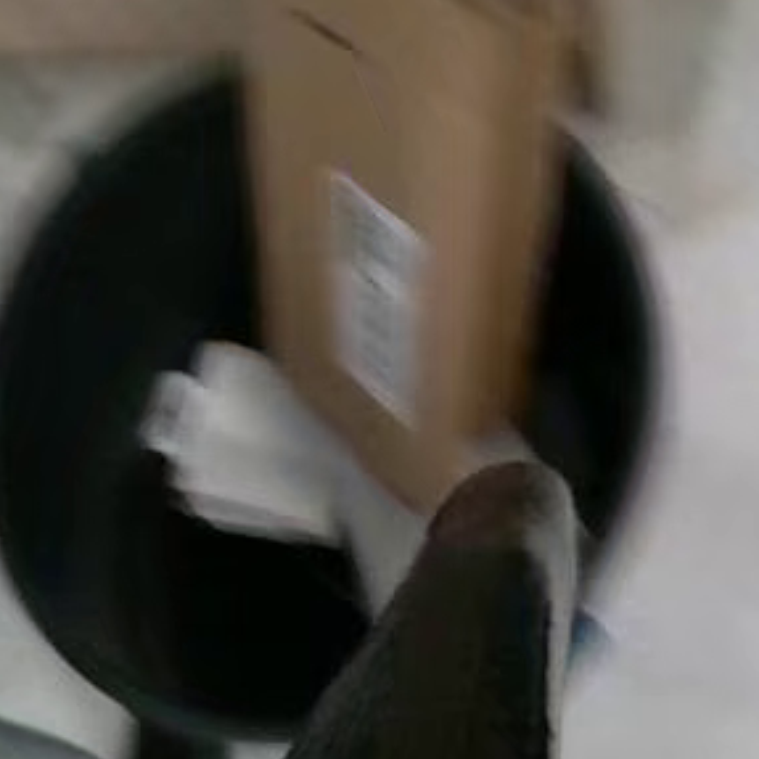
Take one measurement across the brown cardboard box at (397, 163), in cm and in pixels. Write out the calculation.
True size ≈ 11.3 cm
Edge pixels: (251, 159), (545, 169)
Size in pixels = √((545 − 251)² + (169 − 159)²) = 294 px
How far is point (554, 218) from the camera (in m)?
0.441
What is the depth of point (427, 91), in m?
0.342
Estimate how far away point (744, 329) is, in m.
0.676
